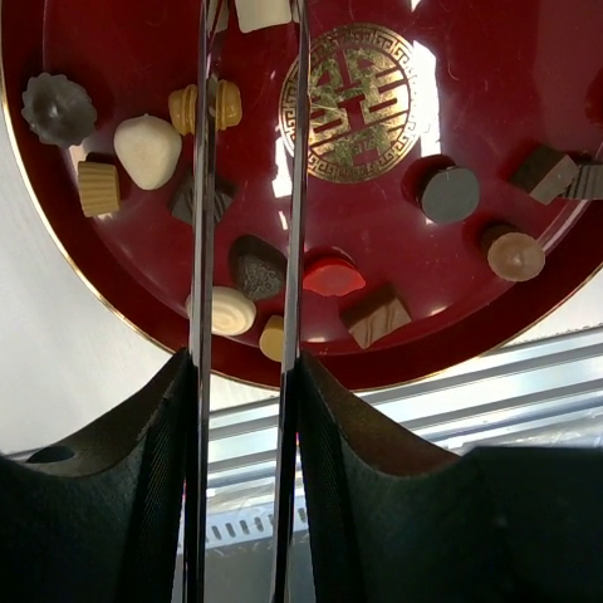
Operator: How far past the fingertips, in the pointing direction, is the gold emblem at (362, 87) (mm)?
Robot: 138 mm.
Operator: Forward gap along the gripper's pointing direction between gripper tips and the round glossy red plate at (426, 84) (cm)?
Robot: 14 cm.
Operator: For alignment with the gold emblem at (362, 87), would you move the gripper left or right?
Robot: Right.
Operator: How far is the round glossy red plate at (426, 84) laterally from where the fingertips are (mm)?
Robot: 84 mm to the right.
